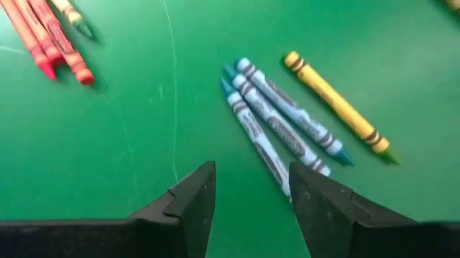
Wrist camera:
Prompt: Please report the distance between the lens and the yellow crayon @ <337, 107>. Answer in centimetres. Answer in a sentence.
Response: Looking through the camera, the yellow crayon @ <337, 107> is about 13.7 cm away.

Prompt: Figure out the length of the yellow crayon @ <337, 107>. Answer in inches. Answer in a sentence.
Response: The maximum extent of the yellow crayon @ <337, 107> is roughly 3.7 in.

